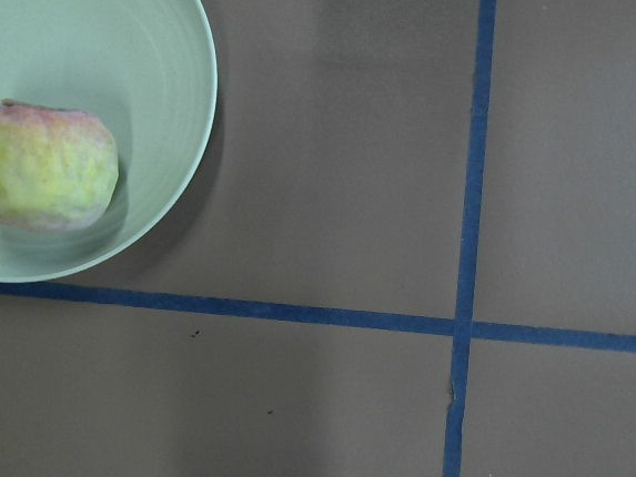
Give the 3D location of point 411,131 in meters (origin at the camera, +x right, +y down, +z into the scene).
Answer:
(0.057, -0.065, 0.311)

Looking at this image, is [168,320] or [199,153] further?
[168,320]

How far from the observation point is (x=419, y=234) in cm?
30.9

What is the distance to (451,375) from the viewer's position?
304mm

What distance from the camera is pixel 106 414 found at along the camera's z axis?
314mm

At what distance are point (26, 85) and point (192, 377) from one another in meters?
0.207

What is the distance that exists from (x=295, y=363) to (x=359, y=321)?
46 mm

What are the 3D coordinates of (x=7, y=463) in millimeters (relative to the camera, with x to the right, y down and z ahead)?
(-189, 137, 316)

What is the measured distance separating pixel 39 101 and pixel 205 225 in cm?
12.9

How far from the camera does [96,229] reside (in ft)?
1.005

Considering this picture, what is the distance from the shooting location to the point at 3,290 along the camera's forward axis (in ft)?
1.054

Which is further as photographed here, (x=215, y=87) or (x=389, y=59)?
(x=389, y=59)

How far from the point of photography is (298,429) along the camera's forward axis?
30.8 cm

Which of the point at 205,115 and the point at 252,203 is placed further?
the point at 252,203

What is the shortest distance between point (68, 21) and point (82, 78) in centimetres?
3.7

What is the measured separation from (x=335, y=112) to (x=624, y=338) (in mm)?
219

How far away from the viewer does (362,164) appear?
312 mm

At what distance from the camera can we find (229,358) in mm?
312

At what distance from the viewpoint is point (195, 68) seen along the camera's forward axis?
0.990 ft

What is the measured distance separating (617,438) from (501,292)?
10.9cm

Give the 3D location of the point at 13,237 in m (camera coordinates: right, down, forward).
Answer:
(-0.180, 0.000, 0.308)
